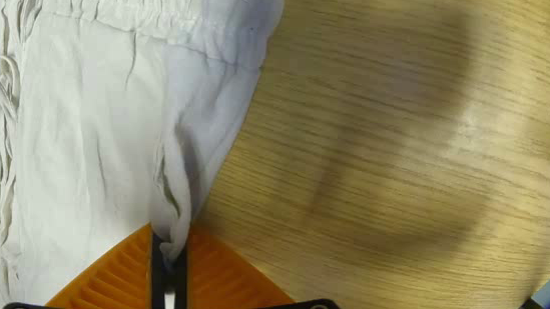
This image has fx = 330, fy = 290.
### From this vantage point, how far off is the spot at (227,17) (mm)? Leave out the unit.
105

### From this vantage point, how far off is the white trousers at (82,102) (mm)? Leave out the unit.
136

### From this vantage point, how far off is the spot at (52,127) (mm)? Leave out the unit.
147

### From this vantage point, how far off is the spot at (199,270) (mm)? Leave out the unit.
108

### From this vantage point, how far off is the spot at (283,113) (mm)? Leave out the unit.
120

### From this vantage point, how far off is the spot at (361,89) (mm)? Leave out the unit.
109

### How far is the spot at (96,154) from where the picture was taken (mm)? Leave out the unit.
141

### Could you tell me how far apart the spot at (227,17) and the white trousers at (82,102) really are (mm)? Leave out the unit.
90

